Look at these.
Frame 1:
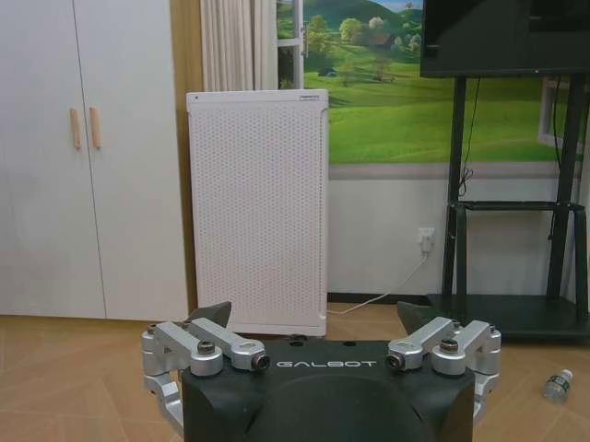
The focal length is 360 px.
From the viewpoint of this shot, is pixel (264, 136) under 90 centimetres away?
No

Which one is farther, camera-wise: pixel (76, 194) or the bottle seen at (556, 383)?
Pixel (76, 194)

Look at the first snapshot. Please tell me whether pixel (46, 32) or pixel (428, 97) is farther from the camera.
Pixel (428, 97)

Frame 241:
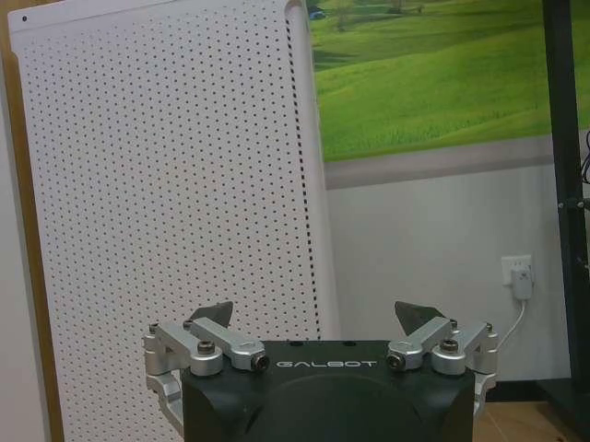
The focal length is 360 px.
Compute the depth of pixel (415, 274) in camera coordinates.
111 centimetres

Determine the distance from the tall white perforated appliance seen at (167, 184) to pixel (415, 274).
78 centimetres

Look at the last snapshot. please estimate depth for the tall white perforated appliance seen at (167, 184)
65 centimetres

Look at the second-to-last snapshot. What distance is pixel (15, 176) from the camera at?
159 centimetres

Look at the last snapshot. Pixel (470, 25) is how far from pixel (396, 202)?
55 centimetres

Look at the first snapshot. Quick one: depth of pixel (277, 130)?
141 centimetres

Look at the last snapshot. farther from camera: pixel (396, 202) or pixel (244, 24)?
Pixel (396, 202)

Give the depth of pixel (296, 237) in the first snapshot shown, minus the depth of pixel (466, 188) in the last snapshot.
41 centimetres

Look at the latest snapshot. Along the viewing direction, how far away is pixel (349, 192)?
112 centimetres

